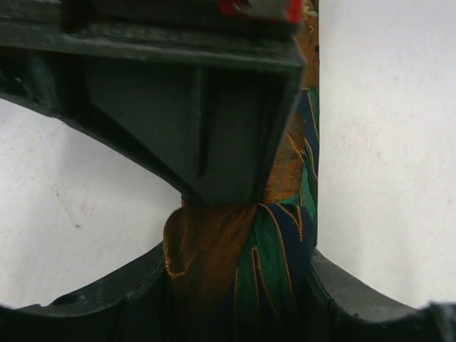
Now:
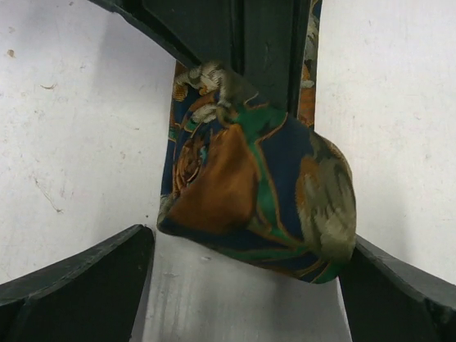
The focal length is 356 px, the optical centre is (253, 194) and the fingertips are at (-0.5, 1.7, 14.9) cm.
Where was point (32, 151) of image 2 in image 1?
[55, 163]
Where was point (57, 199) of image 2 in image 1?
[77, 214]
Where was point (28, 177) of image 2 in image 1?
[49, 189]
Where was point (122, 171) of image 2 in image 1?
[143, 191]
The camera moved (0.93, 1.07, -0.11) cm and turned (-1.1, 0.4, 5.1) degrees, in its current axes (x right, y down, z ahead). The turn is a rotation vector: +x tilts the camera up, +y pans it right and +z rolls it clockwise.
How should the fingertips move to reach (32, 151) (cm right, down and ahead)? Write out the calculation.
In image 1: (55, 163)
Lens distortion: small
Corrected for the turn = (55, 163) rotated by (1.1, -0.4, -5.1) degrees = (49, 174)
Disparity in y = 174 − 151 = 23 px
Pixels from centre = 174 − 194 = -20 px
Depth = (focal length × move down − pixels from centre × move ahead) / disparity = (356 × 1.07 − (-20) × (-0.11)) / 23 = (380.92 − 2.2) / 23 = 378.72 / 23 = 16.5 cm
Right of the camera ≈ -10.4 cm
Down from the camera ≈ -2.0 cm
Offset = (right, down, depth) − fingertips = (-10.4, -2.0, 16.5) − (-0.5, 1.7, 14.9) = (-9.9, -3.7, 1.6) cm
Between the fingers? no
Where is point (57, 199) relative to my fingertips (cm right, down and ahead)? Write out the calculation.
In image 1: (77, 214)
Lens distortion: small
Corrected for the turn = (77, 214) rotated by (1.1, -0.4, -5.1) degrees = (76, 223)
Disparity in y = 223 − 199 = 24 px
Pixels from centre = 223 − 194 = 29 px
Depth = (focal length × move down − pixels from centre × move ahead) / disparity = (356 × 1.07 − 29 × (-0.11)) / 24 = (380.92 − (-3.19)) / 24 = 384.11 / 24 = 16.0 cm
Right of the camera = (x − centre x) × depth / focal length = (57 − 253) × 16.0 / 356 = -8.8 cm
Down from the camera = (y − centre y) × depth / focal length = (199 − 194) × 16.0 / 356 = 0.2 cm
Offset = (right, down, depth) − fingertips = (-8.8, 0.2, 16.0) − (-0.5, 1.7, 14.9) = (-8.3, -1.5, 1.1) cm
Between the fingers? no
